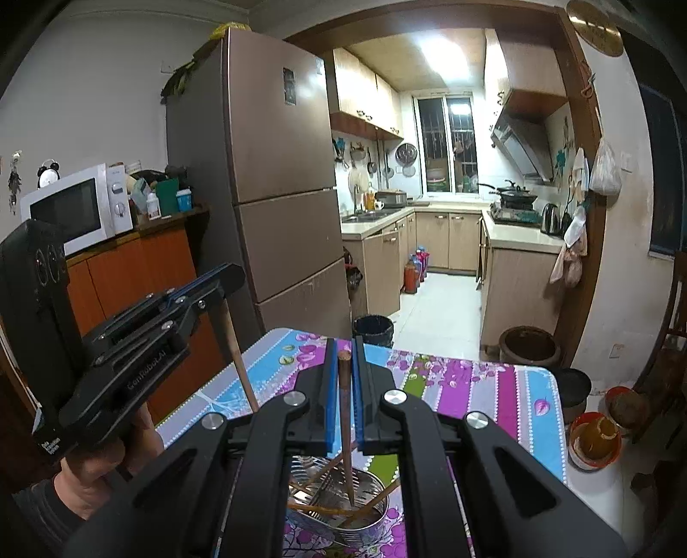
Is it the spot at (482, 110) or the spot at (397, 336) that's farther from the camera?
the spot at (482, 110)
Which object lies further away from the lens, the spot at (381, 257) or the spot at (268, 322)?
the spot at (381, 257)
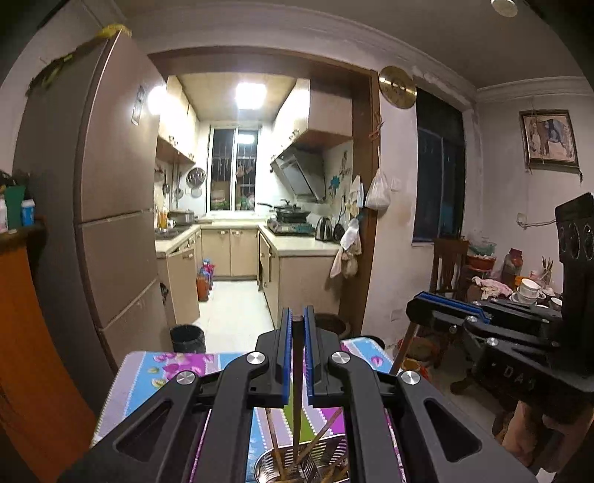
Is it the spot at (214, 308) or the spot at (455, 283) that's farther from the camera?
the spot at (214, 308)
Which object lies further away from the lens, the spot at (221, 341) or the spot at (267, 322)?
the spot at (267, 322)
